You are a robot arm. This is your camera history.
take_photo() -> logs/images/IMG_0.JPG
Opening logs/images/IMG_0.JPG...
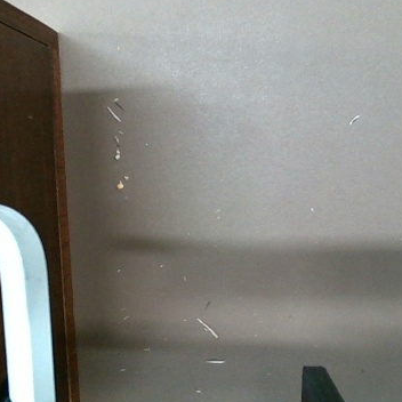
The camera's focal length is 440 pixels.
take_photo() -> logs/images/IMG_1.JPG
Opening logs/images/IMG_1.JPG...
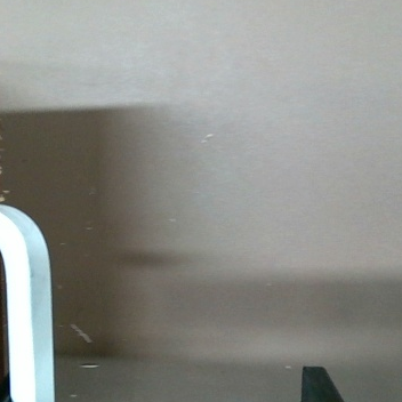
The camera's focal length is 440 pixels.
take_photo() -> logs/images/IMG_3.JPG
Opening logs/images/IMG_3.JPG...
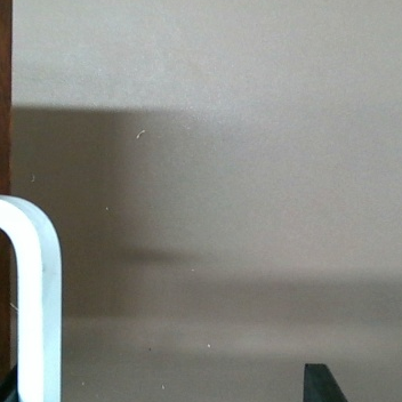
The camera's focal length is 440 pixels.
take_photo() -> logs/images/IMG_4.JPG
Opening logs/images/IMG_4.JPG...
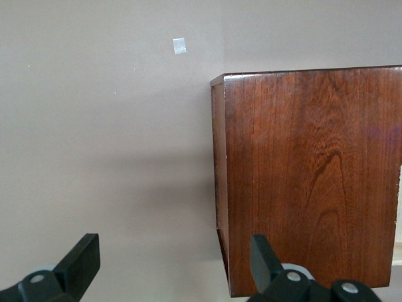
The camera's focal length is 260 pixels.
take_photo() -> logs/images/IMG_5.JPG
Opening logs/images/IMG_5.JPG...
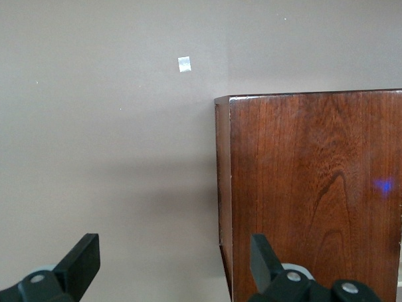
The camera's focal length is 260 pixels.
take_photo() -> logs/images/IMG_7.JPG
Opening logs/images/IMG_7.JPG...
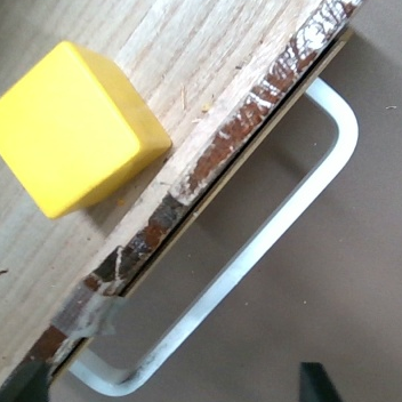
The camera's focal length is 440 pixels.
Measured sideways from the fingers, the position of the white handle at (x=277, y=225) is 4.3 centimetres to the right.
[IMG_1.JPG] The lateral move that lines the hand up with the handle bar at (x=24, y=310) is 3.8 centimetres to the left.
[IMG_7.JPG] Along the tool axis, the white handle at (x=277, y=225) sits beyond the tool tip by 3.1 centimetres.
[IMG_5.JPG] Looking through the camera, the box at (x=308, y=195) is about 36.9 centimetres away.
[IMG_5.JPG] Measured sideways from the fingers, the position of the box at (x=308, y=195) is 18.0 centimetres to the right.
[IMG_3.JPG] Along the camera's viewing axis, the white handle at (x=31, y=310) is 12.5 centimetres out.
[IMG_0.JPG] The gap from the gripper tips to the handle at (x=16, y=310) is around 7.1 centimetres.
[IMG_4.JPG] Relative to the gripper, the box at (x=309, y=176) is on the right.
